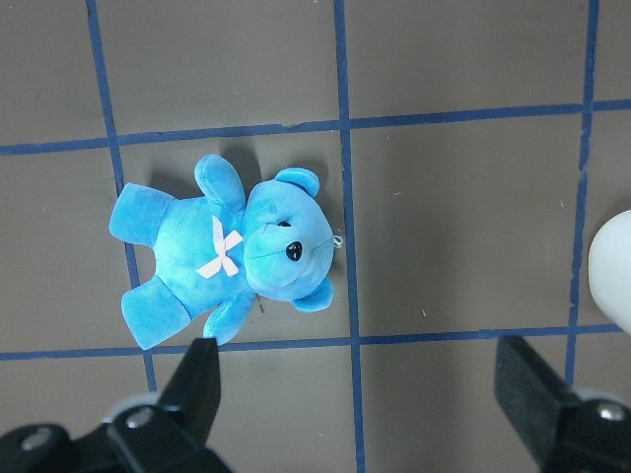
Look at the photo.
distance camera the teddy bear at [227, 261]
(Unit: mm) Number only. 415
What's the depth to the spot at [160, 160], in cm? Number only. 46.5
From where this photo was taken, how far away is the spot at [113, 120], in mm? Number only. 461
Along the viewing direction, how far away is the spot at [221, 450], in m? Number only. 0.517
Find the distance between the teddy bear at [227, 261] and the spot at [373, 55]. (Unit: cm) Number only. 24.2
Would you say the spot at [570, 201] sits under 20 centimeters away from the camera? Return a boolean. false
